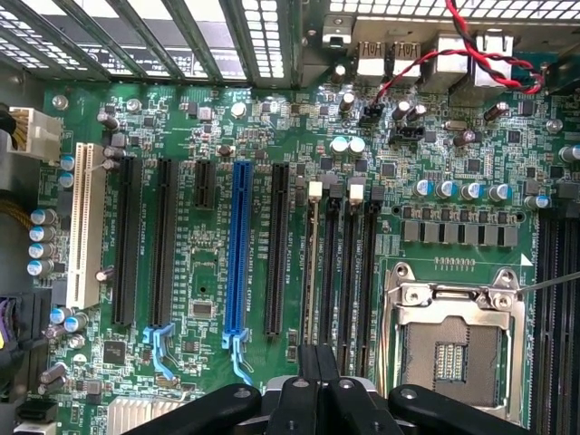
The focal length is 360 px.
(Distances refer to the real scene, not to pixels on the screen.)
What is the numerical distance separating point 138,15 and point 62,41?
0.156 ft

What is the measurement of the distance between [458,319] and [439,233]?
4.7 cm

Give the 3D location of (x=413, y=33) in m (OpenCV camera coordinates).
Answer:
(0.059, -0.090, 0.168)

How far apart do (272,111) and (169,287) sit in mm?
112

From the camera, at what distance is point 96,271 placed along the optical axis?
191 millimetres

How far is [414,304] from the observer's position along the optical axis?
0.618 feet

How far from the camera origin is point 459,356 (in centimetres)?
18.9

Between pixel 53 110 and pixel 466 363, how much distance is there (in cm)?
26.6

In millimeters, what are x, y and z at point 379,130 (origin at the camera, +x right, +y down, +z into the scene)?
(49, -50, 195)

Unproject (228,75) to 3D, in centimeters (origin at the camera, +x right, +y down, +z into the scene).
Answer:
(-3.2, -7.7, 18.7)

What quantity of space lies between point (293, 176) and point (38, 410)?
0.187 m

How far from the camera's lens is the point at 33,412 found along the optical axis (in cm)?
19.0

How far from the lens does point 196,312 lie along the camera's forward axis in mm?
195

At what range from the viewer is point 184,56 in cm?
18.5

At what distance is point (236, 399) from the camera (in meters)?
0.101

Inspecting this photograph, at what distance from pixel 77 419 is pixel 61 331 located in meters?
0.051

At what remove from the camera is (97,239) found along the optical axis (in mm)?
191

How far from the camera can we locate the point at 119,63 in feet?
0.610
